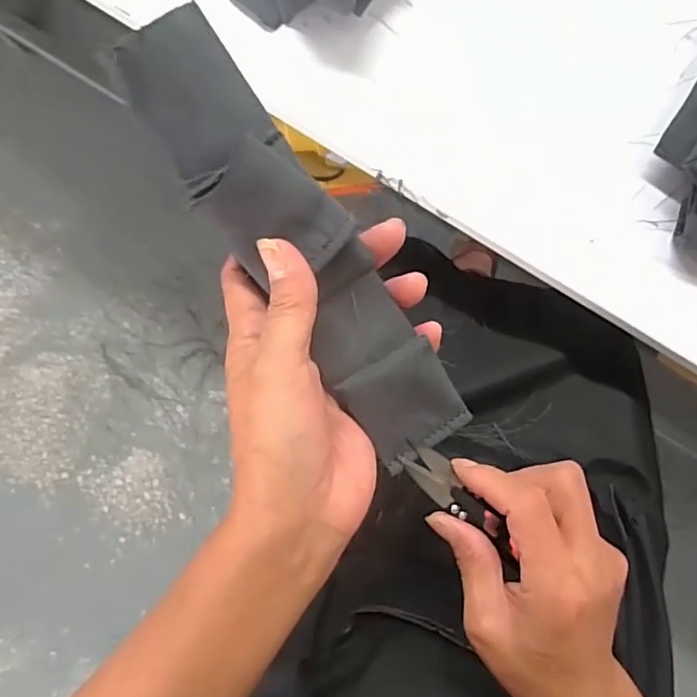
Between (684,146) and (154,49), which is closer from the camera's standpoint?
(154,49)

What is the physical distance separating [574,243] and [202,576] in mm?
308

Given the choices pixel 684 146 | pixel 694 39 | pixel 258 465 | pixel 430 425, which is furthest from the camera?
pixel 694 39

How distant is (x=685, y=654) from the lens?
1.084 m

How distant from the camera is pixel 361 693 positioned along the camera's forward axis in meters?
0.318

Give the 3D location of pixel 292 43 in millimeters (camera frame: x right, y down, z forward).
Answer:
(-33, -201, 411)

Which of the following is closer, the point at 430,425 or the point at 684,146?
the point at 430,425

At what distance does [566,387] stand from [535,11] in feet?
0.891

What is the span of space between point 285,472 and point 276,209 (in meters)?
0.100

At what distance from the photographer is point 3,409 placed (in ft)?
4.106

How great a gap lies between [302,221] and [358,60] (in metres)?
0.228

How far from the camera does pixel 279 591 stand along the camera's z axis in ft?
0.732

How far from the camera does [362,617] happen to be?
346 mm

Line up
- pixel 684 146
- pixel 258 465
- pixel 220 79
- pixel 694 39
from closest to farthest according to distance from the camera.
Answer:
pixel 258 465
pixel 220 79
pixel 684 146
pixel 694 39

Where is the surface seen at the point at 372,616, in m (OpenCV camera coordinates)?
(0.018, 0.167, 0.347)

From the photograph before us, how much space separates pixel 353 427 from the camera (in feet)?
0.830

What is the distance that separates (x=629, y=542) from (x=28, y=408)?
119.9 centimetres

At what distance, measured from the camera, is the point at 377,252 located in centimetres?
25.6

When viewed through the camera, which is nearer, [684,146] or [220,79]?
[220,79]

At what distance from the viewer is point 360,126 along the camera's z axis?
409 mm

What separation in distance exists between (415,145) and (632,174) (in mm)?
147

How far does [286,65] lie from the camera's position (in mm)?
410

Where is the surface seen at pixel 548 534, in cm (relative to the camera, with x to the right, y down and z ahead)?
(8.2, 7.6, 22.1)
